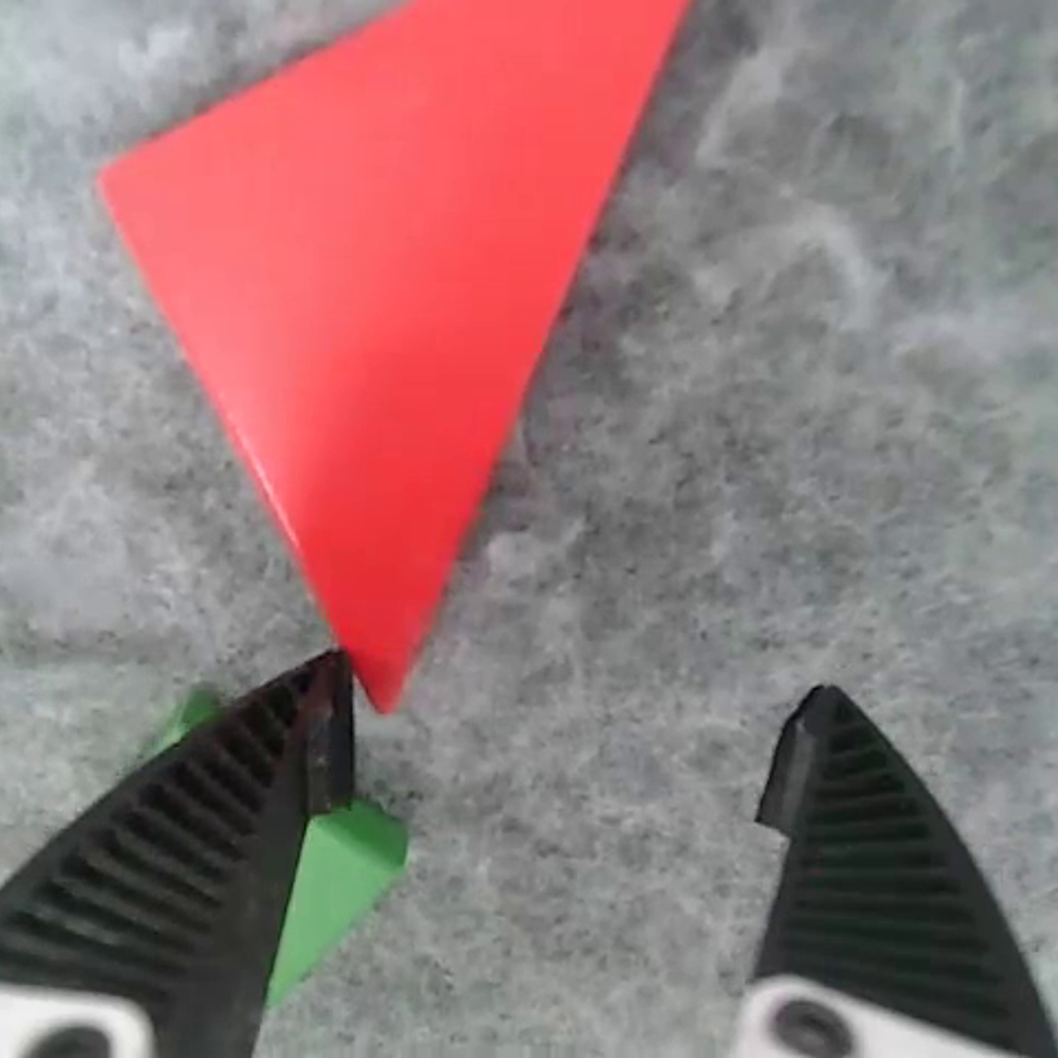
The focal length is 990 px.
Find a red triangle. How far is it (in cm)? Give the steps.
Position in the image: (360, 236)
Edges: (105, 177), (536, 356)
Span in the image = √((536 − 105)² + (356 − 177)²) = 467 px
Actual span ≈ 4.9 cm
Distance = focal length × actual span ÷ span in the image = 990 × 4.9 ÷ 467 = 10.4 cm
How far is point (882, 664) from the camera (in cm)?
12.9
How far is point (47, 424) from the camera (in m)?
0.120
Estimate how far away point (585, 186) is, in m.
0.101
